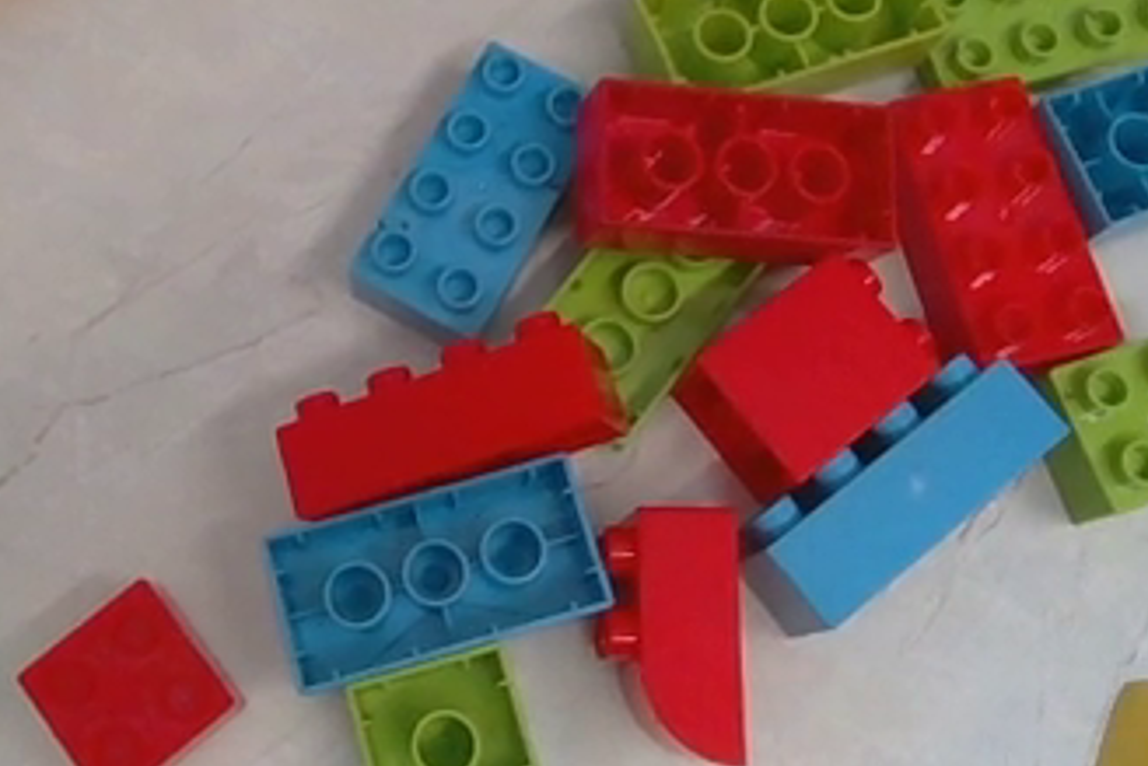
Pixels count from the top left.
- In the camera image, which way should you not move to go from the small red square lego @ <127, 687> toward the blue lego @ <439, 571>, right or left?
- left
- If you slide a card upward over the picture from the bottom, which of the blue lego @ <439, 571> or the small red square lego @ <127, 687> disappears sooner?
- the small red square lego
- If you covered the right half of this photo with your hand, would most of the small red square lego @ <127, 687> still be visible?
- yes
